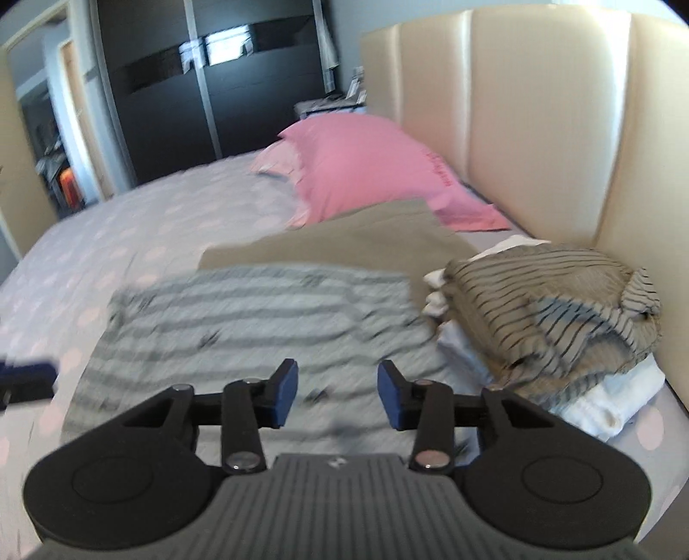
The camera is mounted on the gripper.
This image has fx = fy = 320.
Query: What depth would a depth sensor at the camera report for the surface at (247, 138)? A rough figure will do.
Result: The depth is 2.1 m.
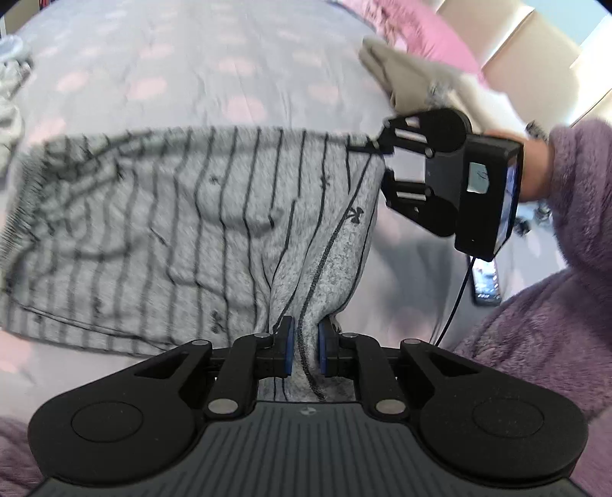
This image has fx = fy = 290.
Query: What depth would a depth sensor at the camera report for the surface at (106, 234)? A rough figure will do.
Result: The depth is 0.2 m.
